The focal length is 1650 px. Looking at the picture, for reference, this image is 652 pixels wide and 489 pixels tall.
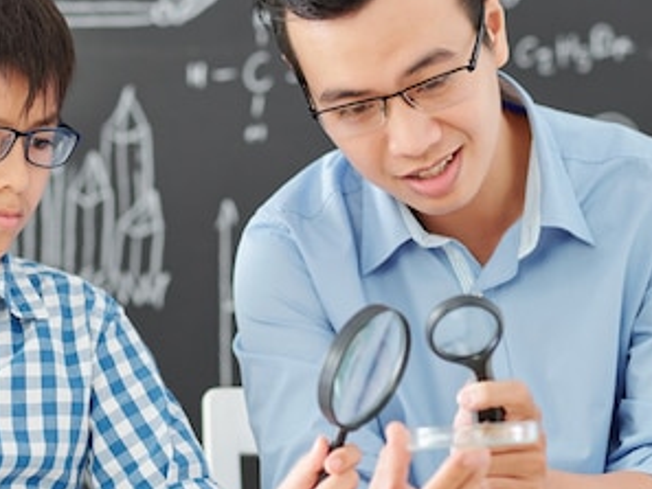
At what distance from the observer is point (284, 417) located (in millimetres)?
2012

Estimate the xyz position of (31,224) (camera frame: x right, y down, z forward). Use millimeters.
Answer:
(-596, -39, 3313)

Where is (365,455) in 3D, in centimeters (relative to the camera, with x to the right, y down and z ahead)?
(5, 25, 195)

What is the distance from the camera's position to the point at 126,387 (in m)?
2.07

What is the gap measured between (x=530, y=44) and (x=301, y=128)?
0.50 metres

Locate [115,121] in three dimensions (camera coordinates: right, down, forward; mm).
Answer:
(-427, -249, 3325)

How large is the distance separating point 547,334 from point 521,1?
1.47 meters

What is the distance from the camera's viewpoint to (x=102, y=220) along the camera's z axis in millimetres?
3323

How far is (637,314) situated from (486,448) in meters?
0.66

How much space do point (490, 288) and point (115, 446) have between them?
1.68 feet

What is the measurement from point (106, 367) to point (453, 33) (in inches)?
23.6

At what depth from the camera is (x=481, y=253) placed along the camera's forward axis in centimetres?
220

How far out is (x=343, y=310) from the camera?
6.87 feet

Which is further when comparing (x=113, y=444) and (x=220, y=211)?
(x=220, y=211)

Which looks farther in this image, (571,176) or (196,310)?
(196,310)

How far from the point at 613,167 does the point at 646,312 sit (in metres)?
0.20

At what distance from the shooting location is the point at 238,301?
2121 mm

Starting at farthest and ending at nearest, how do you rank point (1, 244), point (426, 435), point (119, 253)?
point (119, 253) > point (1, 244) > point (426, 435)

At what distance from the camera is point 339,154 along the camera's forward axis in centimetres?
225

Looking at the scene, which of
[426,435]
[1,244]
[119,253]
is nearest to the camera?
[426,435]

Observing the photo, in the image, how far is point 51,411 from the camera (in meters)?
2.01

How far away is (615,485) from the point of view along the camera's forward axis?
1813 millimetres

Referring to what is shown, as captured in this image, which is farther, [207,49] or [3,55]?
[207,49]
